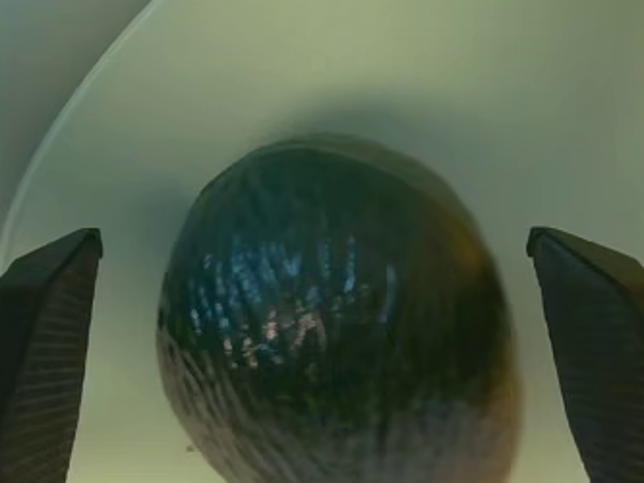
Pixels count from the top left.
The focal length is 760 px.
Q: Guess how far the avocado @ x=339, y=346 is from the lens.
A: 119 millimeters
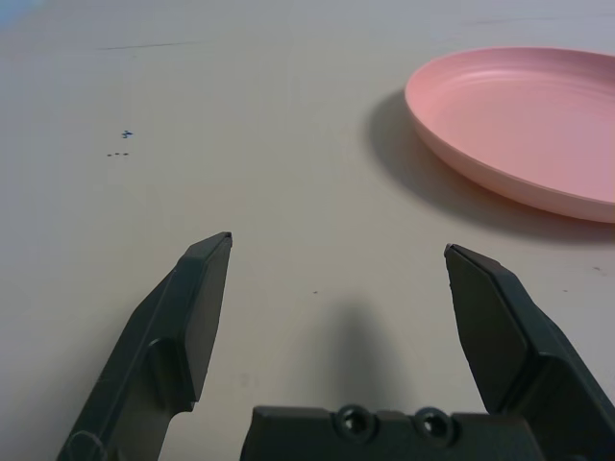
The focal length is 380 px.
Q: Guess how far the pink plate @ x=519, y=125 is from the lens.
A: 243 millimeters
